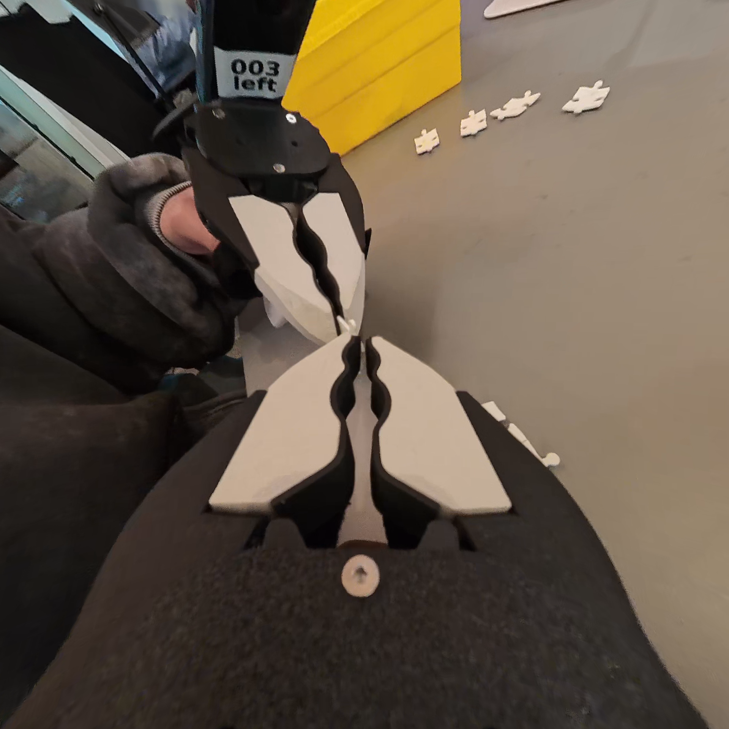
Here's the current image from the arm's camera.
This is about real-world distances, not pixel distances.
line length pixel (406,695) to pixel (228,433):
62 mm
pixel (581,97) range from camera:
262 mm
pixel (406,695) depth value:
38 mm
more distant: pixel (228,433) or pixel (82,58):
pixel (82,58)
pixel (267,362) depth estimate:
259 mm
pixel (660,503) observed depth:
125 mm
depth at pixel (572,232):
204 mm
